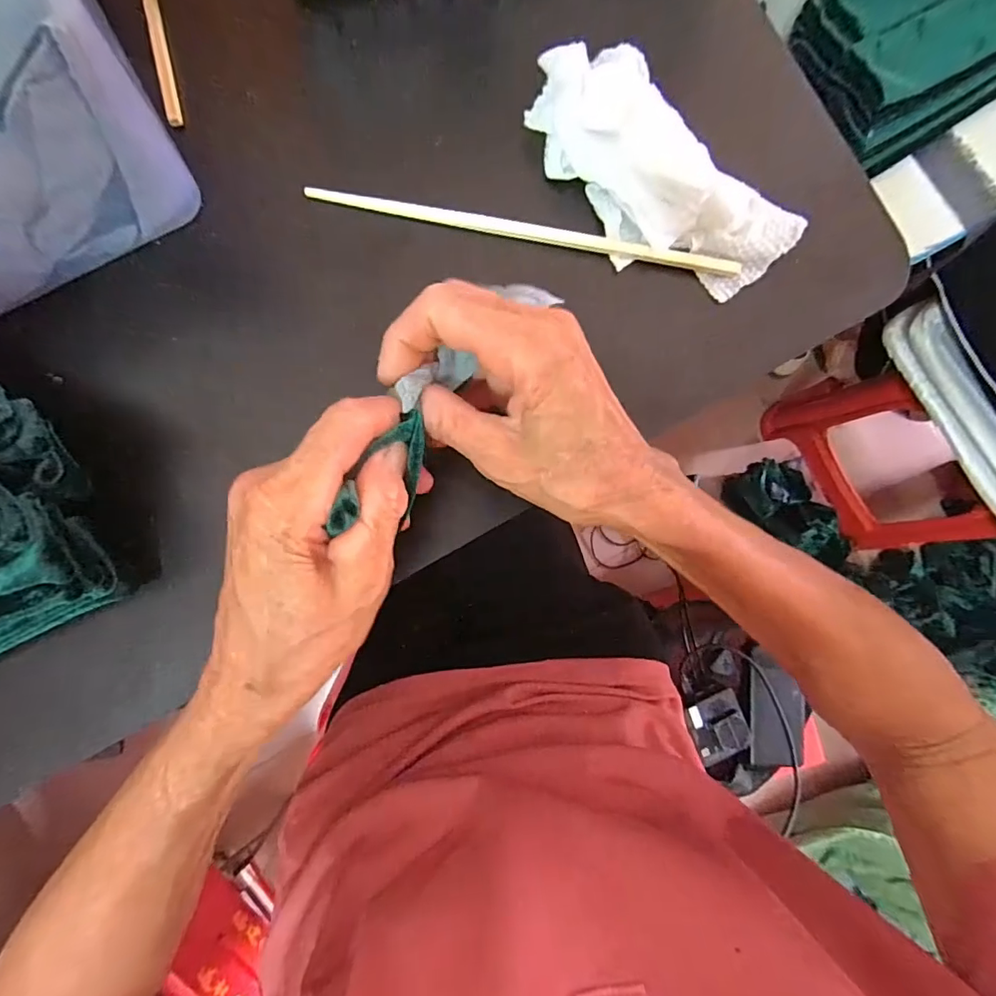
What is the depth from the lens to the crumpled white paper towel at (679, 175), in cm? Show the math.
Opposite edges: (541, 54), (762, 277)
Actual size across the view ≈ 16.7 cm
Size in the image = √((762 − 541)² + (277 − 54)²) = 314 px
Focal length ≈ 490 px
Depth = focal length × actual size / size in the image = 490 × 16.7 / 314 = 26.1 cm
